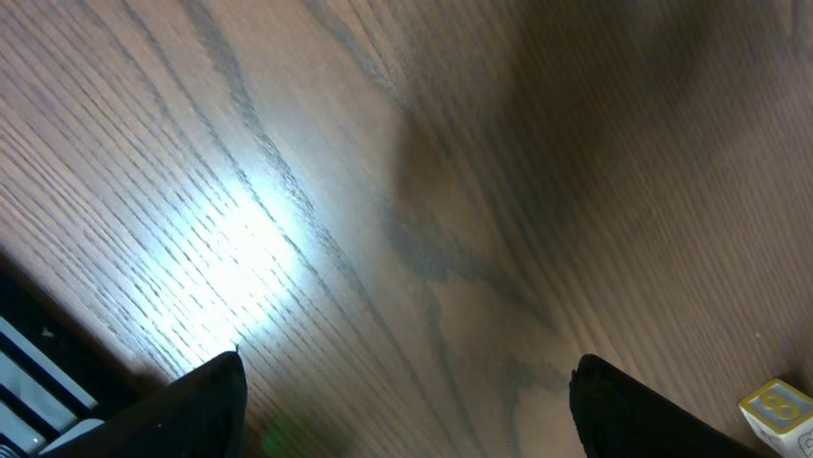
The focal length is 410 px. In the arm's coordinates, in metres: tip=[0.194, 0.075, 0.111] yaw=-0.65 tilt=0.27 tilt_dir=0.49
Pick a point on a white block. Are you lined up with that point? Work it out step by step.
White block: pixel (778, 409)
Going straight down, the gripper lands at: (380, 244)
Error right in the image ≈ 0.235 m
Error up in the image ≈ -0.100 m
Image right, in the arm's axes = (cos(yaw), sin(yaw)) = (cos(-0.65), sin(-0.65)) = (0.796, -0.605)
Image up, in the arm's axes = (-sin(yaw), cos(yaw)) = (0.605, 0.796)
Move = error right × image right + error up × image up = 0.235 × (0.796, -0.605) + (-0.100) × (0.605, 0.796) = (0.127, -0.222) m
Target = tip + move = (0.194, 0.075) + (0.127, -0.222) = (0.321, -0.147) m
Length of the move = √(0.127² + (-0.222)²) = 0.256 m
Lined up (within 0.02 m)? 0.256 ≥ 0.02, so no
